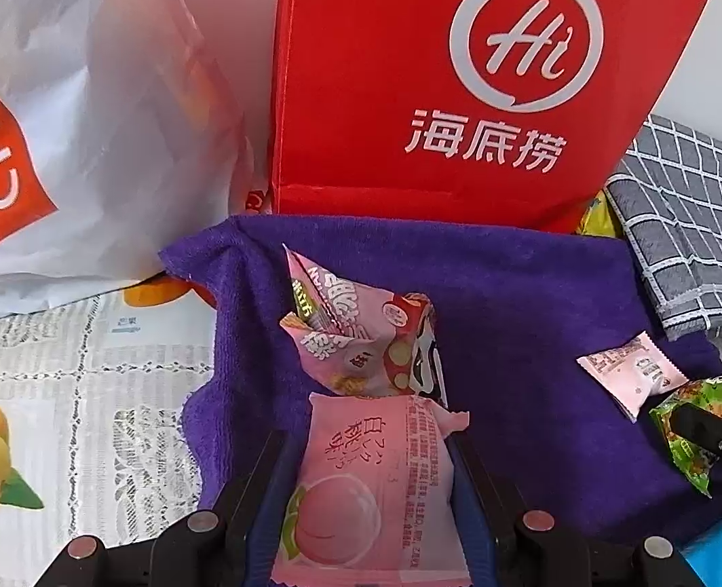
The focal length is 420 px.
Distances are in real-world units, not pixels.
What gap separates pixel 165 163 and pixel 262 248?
0.219 feet

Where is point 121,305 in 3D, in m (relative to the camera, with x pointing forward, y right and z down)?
(0.209, -0.135, 0.004)

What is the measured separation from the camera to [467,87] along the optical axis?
18.2cm

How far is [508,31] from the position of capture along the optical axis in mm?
157

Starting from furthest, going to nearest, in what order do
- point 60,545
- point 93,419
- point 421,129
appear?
point 421,129 > point 93,419 > point 60,545

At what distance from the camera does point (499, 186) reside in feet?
0.78

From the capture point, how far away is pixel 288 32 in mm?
149

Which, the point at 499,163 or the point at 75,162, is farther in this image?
the point at 499,163

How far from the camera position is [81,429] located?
6.32 inches

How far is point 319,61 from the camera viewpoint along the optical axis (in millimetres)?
163

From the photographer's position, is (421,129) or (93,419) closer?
(93,419)

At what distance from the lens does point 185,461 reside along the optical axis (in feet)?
0.54

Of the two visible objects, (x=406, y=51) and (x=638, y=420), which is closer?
(x=406, y=51)

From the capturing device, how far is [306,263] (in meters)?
0.17

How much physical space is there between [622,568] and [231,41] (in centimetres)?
31.9

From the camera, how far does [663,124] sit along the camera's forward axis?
1.078 feet

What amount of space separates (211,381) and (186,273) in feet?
0.21

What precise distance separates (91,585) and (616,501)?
23.8 centimetres

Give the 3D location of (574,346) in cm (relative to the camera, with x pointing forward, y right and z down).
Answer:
(24.3, 13.8, 3.2)

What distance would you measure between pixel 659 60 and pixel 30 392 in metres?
0.39

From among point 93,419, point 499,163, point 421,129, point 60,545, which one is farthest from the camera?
point 499,163

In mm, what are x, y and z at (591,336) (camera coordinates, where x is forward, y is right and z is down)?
(251, 156, 26)
